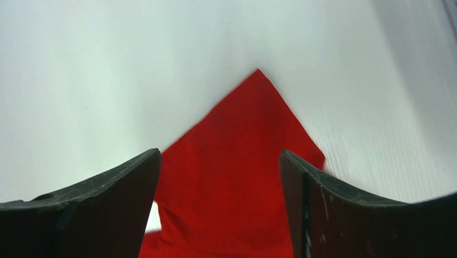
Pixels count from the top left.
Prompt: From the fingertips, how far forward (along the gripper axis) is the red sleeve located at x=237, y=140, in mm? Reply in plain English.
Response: The forward offset of the red sleeve located at x=237, y=140 from the gripper's fingertips along the tool axis is 49 millimeters.

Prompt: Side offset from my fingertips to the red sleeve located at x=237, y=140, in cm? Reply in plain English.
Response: The lateral shift required before the jaws line up with the red sleeve located at x=237, y=140 is 1.6 centimeters to the right.

